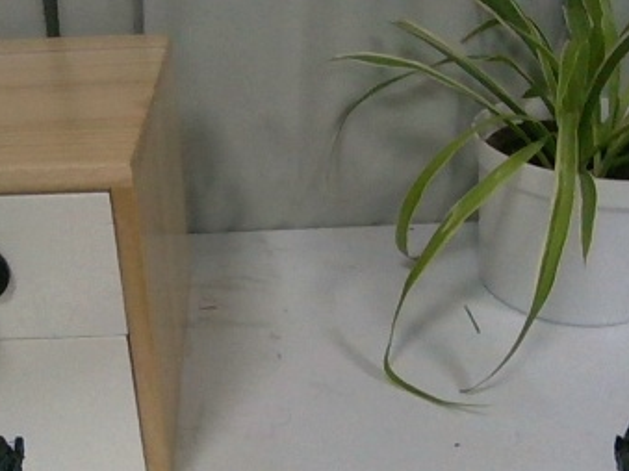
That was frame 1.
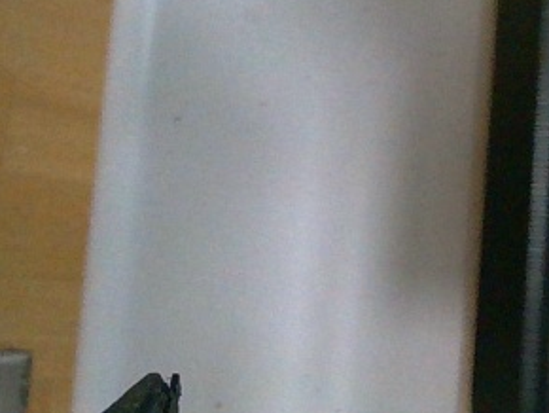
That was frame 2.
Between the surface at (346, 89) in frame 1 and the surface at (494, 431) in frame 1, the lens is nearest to the surface at (494, 431) in frame 1.
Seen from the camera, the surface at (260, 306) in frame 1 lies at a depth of 597 millimeters.
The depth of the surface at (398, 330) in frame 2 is 303 millimeters.
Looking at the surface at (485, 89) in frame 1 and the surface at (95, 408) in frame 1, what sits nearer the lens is the surface at (95, 408) in frame 1.
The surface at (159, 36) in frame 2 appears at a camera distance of 263 millimeters.
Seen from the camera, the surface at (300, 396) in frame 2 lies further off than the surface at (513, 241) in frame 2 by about 172 millimeters.
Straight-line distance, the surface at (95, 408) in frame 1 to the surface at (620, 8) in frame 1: 503 millimeters.
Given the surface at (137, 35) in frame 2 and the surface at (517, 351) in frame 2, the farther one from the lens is the surface at (137, 35) in frame 2.
